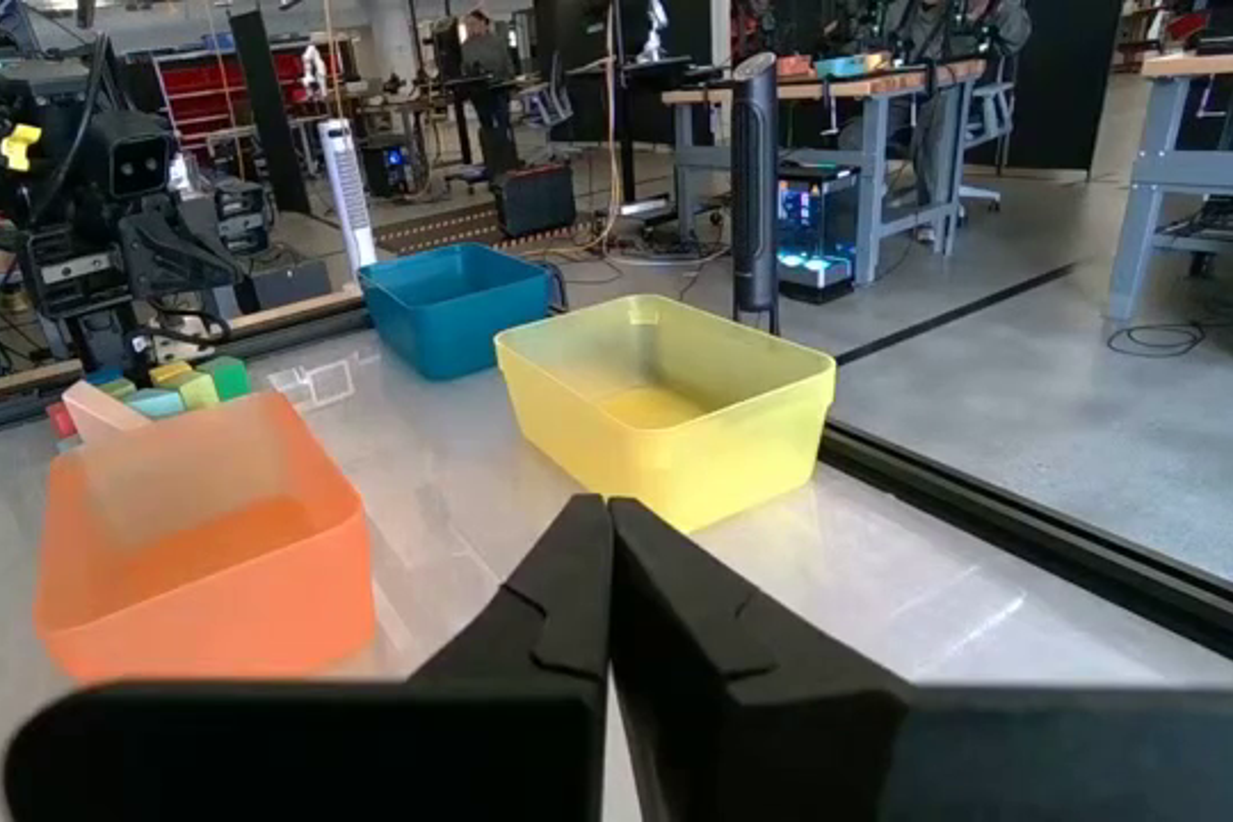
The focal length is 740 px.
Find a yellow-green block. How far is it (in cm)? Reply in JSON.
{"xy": [192, 384], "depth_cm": 62.7}
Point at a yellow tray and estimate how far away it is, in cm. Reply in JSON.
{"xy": [670, 400], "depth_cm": 50.6}
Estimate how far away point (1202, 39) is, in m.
2.29
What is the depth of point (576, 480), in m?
0.43
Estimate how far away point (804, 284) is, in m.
3.42
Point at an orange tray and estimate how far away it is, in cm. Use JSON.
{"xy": [218, 590], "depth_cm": 28.3}
